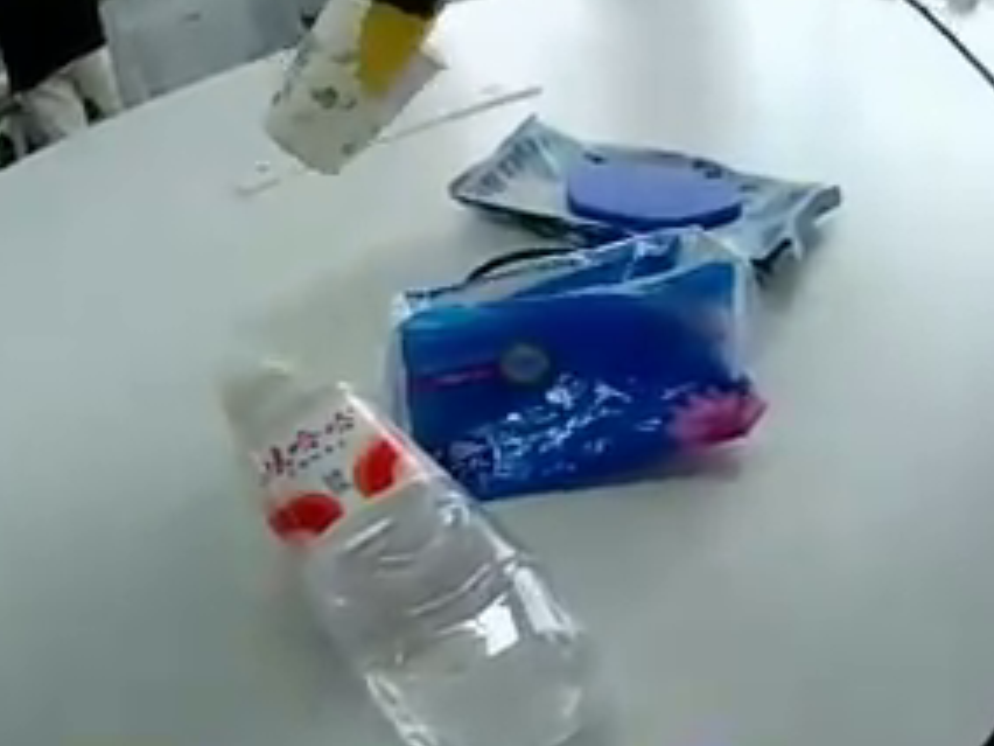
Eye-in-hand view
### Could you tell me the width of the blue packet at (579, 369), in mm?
Approximately 134 millimetres.

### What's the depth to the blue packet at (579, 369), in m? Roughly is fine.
Approximately 0.27 metres.

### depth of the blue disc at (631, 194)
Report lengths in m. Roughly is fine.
Approximately 0.40 metres.

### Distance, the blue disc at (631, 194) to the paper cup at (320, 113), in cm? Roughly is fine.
Approximately 19 centimetres.

